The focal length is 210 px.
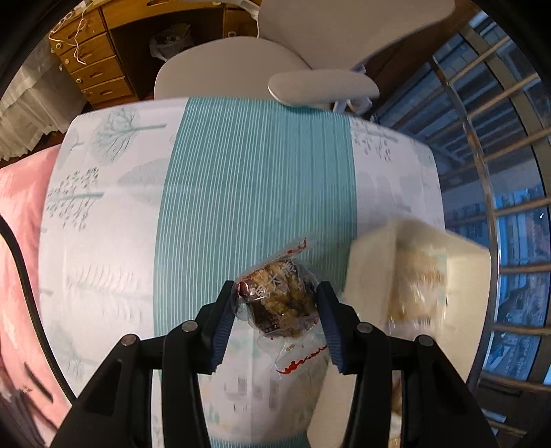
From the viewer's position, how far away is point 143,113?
220mm

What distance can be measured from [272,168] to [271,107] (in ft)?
0.313

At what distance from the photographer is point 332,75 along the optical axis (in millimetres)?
254

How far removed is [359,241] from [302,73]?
0.798 feet

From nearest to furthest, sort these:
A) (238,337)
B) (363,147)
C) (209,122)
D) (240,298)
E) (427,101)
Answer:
(240,298), (238,337), (209,122), (363,147), (427,101)

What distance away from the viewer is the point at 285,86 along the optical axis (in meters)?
0.228

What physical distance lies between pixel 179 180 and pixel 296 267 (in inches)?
7.00

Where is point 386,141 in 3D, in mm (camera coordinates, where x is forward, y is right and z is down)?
(281, 179, -146)

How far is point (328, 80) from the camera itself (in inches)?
9.78

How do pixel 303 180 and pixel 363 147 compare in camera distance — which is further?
pixel 363 147

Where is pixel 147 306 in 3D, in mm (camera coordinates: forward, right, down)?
(195, -141, 82)

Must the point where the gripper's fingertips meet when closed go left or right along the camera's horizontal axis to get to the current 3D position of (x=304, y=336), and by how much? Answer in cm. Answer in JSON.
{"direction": "right", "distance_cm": 1.8}

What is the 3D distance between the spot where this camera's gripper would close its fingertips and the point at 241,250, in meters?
0.099

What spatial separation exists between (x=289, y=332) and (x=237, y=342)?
0.415 feet

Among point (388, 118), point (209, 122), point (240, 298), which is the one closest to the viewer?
point (240, 298)

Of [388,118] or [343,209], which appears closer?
[343,209]

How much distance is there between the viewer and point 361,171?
0.263 m

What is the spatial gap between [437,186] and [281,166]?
293 mm

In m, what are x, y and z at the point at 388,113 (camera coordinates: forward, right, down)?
(0.615, 0.424, -0.446)

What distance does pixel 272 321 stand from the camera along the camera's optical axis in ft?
0.352

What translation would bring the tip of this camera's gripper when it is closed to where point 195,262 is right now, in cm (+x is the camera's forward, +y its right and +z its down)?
(8.2, -8.3, -0.4)

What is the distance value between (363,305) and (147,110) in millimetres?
358

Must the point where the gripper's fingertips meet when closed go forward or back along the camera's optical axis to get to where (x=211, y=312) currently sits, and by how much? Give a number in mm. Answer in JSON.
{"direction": "back", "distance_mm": 46}

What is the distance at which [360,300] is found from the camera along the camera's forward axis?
19.0 centimetres

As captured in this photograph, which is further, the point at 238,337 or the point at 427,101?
the point at 427,101

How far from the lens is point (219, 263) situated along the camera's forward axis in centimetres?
21.7

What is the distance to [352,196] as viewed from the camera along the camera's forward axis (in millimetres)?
255
